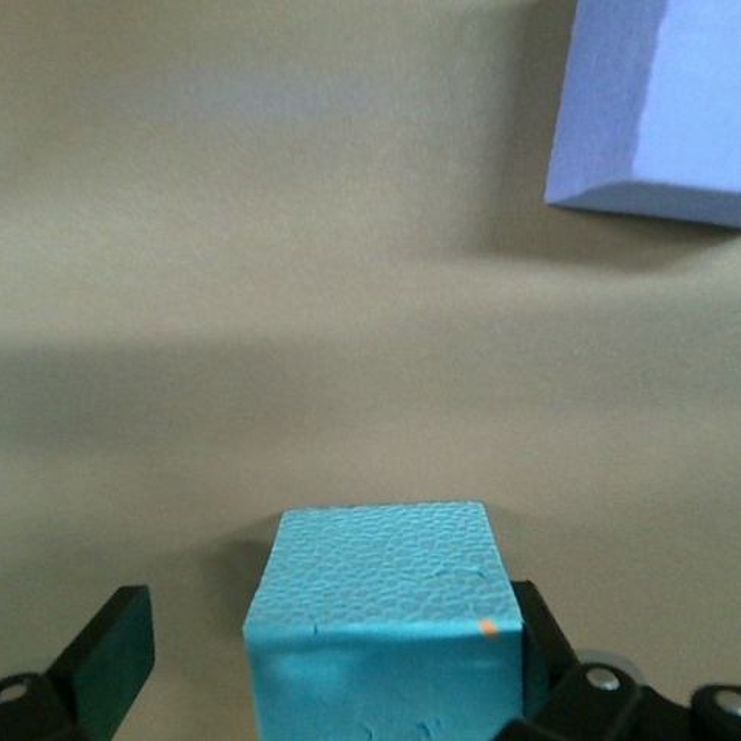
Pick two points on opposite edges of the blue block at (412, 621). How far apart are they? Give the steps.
Real size ~ 5.6 cm
Opposite edges: (246, 621), (521, 621)
Size in pixels = 521 - 246 = 275 px
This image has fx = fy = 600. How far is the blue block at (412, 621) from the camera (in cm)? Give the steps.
Distance = focal length * real size / size in pixels = 600 * 5.6 / 275 = 12.2 cm
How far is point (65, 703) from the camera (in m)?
0.11
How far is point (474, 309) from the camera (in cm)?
16.8
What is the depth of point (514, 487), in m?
0.18
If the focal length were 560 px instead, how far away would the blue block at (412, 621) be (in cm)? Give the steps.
Distance = focal length * real size / size in pixels = 560 * 5.6 / 275 = 11.4 cm
